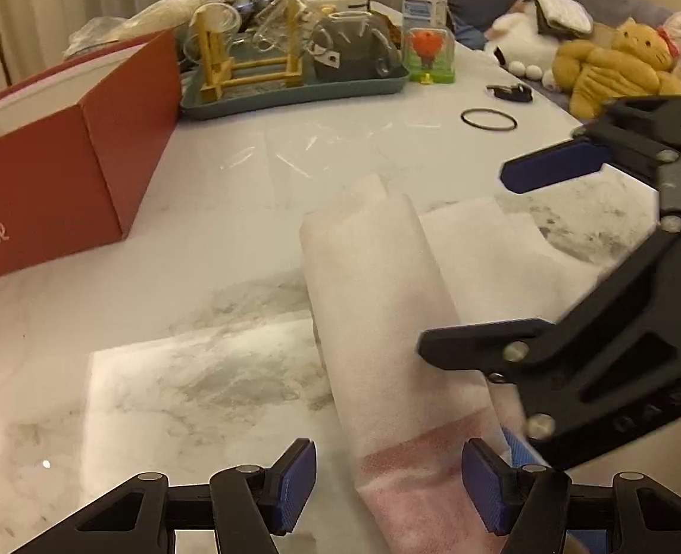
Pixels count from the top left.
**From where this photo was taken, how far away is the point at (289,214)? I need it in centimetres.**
29.2 cm

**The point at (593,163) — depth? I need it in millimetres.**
178 mm

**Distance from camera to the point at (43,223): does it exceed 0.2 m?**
yes

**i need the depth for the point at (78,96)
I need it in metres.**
0.418 m

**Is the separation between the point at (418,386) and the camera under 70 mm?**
no

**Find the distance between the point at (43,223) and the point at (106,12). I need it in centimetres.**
209.4 cm

